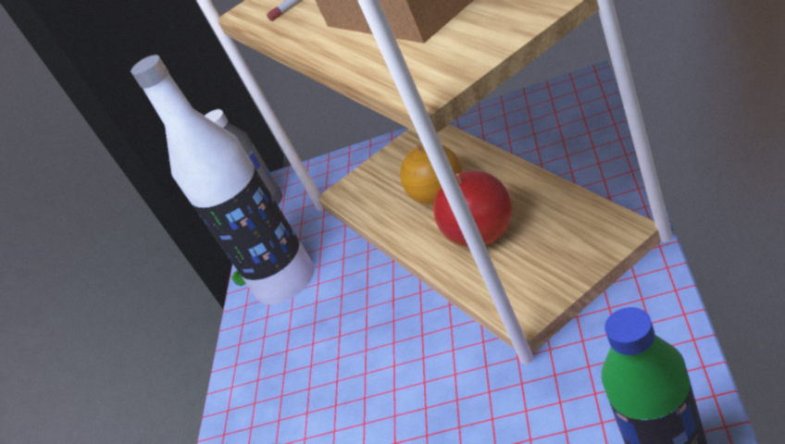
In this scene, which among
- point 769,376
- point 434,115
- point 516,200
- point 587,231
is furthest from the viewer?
point 769,376

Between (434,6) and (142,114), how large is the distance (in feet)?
4.551

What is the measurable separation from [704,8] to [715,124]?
1.793ft

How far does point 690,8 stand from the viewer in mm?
2564

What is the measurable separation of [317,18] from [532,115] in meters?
0.342

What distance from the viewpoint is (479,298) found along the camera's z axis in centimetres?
85.5

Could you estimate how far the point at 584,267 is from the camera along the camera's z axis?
832 mm

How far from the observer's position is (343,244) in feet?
3.367

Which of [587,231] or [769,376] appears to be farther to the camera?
[769,376]

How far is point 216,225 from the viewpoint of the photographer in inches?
36.30

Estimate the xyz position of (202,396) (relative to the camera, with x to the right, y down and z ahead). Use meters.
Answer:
(-0.456, 0.418, 2.124)

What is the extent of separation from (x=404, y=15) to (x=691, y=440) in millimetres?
388

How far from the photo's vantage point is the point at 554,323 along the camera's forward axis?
2.630 ft

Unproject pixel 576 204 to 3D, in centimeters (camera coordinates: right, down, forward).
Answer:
(18.7, -1.7, 90.2)

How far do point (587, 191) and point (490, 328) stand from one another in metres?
0.187

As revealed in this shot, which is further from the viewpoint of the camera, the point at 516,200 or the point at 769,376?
the point at 769,376

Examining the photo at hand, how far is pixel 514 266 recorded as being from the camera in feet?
2.851

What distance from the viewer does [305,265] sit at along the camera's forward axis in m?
0.992

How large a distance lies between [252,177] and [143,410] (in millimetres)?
1429

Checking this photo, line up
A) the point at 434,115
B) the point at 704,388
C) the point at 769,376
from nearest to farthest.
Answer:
the point at 434,115 → the point at 704,388 → the point at 769,376

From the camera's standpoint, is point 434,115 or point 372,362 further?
point 372,362

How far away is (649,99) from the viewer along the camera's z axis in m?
2.322

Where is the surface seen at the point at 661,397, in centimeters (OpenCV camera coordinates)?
(17.7, 11.5, 58.2)
